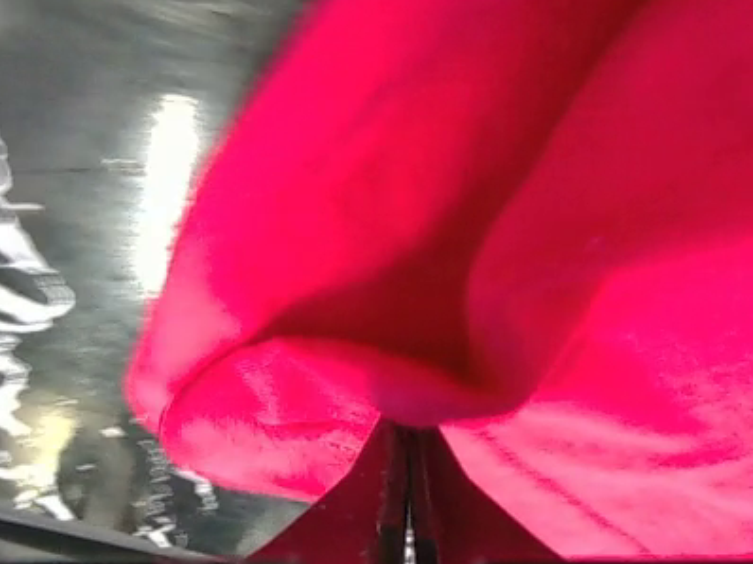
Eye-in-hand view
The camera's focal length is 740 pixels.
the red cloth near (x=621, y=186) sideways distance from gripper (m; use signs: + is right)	0.031
